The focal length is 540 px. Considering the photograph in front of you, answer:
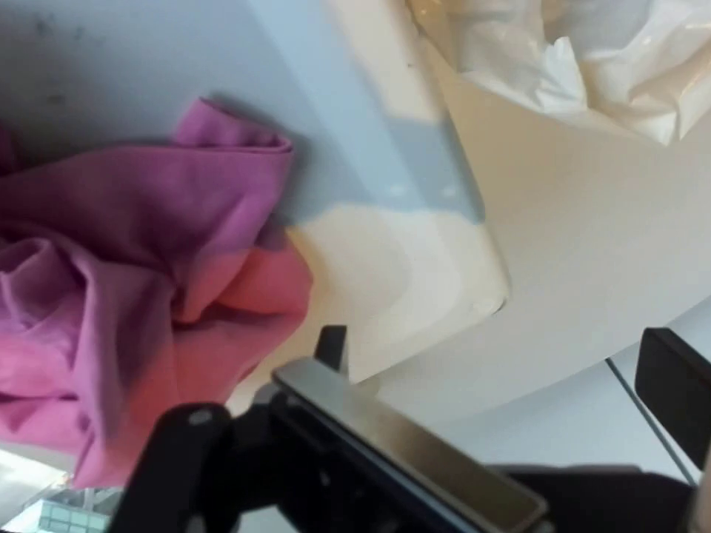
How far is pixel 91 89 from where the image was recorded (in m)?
0.176

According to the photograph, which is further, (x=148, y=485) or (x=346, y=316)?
(x=346, y=316)

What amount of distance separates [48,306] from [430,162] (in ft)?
0.481

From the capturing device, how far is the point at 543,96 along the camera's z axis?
0.237 m

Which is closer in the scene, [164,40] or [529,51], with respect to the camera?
[164,40]

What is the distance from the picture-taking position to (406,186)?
0.229m

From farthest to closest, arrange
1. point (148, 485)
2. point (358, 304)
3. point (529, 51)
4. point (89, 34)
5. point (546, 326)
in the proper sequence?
point (546, 326) > point (358, 304) > point (529, 51) > point (89, 34) > point (148, 485)

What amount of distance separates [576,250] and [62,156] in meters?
0.439

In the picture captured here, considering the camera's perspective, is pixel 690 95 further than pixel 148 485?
Yes

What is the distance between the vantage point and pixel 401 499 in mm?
81

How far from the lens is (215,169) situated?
0.644ft

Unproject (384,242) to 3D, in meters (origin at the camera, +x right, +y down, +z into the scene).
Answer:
(0.014, -0.011, 0.252)

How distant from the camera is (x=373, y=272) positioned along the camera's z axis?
265 millimetres

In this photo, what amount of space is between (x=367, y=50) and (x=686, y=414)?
0.475 feet

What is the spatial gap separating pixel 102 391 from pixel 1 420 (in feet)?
0.151

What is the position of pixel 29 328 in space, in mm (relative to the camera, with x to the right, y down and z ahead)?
(-104, 20, 182)

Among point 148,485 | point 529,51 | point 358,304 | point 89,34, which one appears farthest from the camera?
point 358,304

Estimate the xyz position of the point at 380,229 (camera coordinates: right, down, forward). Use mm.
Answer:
(11, -17, 246)

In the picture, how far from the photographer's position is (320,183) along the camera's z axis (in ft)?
0.727

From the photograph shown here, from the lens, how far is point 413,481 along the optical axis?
0.080 metres

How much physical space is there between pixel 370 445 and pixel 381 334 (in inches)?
8.42

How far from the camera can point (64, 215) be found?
7.29 inches

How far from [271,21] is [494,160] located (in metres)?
0.265
